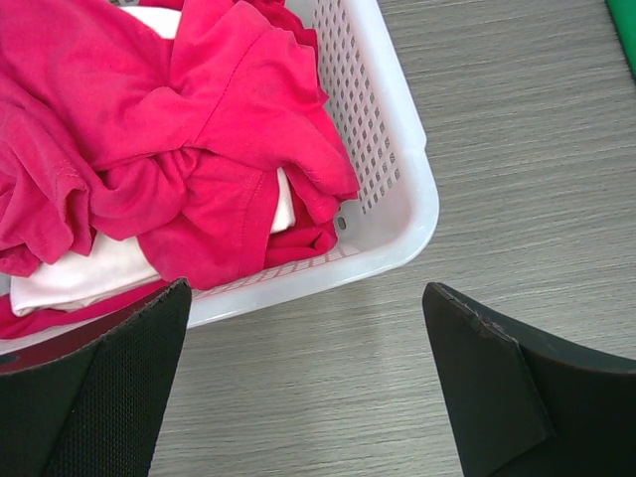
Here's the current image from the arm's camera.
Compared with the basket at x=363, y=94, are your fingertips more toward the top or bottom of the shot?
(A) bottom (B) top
(A)
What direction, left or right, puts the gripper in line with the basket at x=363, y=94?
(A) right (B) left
(A)
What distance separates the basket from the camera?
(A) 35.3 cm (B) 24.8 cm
(B)
